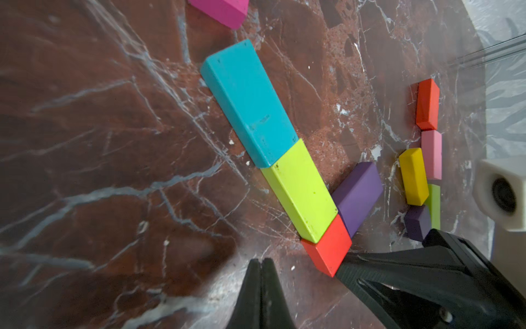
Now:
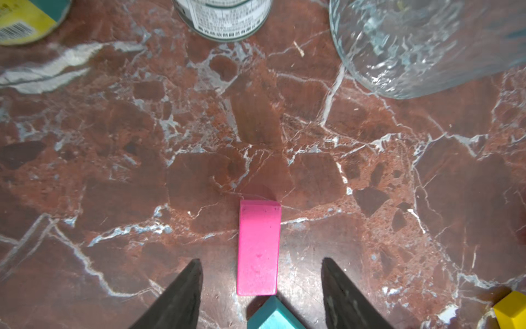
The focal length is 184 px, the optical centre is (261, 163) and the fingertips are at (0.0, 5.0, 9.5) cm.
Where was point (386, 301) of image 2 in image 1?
[338, 119]
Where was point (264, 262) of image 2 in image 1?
out of view
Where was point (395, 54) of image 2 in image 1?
out of view
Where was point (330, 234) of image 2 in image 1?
[298, 21]
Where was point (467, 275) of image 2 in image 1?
[386, 124]
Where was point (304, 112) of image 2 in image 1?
out of view
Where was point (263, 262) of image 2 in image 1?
out of view
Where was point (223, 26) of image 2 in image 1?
out of view
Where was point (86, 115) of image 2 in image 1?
out of view
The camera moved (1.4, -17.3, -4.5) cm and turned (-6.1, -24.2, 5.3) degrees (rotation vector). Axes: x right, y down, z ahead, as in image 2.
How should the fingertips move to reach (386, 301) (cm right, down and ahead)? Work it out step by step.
Match in image 1: (338, 119)
Lens distortion: small
With the camera's turn undone = (338, 119) rotated by (6.1, 24.2, -5.3) degrees = (456, 63)
Shift in y = 63 − 301 = -238 px
Pixels from centre = 63 − 163 = -100 px
Depth = (focal length × move down − pixels from centre × move ahead) ÷ shift = (184 × (-17.3) − (-100) × (-4.5)) ÷ (-238) = (-3183.2 − 450) ÷ (-238) = -3633.2 ÷ (-238) = 15.3 cm
Right of the camera ≈ 10.4 cm
Down from the camera ≈ 10.7 cm
Offset = (right, down, depth) − fingertips = (10.4, 10.7, 15.3) − (0.0, 5.0, 9.5) = (10.4, 5.7, 5.8) cm
Between the fingers? no
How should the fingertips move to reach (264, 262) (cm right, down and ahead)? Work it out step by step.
Match in image 1: out of view, so can't triangulate
Estimated depth ≈ 13.0 cm
Right of the camera ≈ 0.2 cm
Down from the camera ≈ 6.5 cm
Offset = (right, down, depth) − fingertips = (0.2, 6.5, 13.0) − (0.0, 5.0, 9.5) = (0.2, 1.5, 3.5) cm
Between the fingers? no
